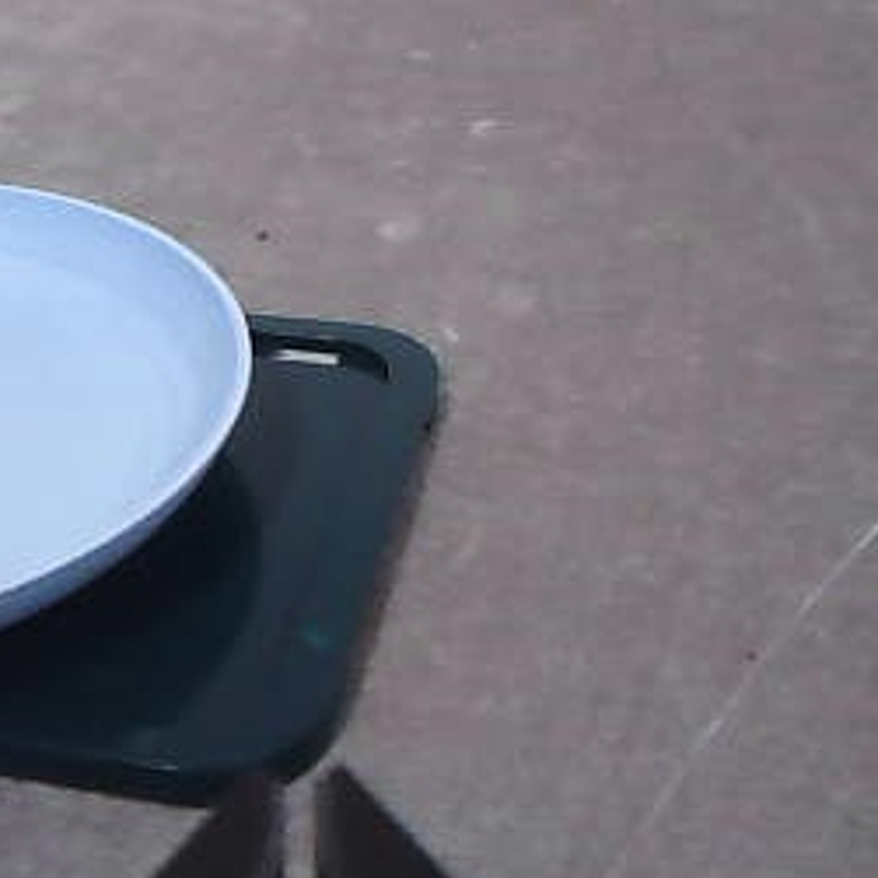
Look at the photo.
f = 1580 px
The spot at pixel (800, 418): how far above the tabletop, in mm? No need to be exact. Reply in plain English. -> It's 0 mm up.
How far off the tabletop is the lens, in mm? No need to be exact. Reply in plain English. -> The camera is at 210 mm.
